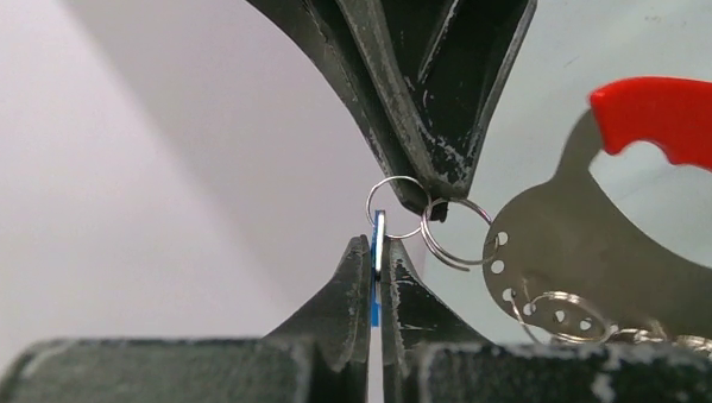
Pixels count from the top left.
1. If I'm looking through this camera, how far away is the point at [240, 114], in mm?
765
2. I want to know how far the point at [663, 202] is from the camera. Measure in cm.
42.5
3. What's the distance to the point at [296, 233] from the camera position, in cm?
75.0
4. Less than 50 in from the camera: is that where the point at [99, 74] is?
yes
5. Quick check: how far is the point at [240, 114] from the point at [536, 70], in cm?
42.5
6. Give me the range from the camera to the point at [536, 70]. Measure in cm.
66.2
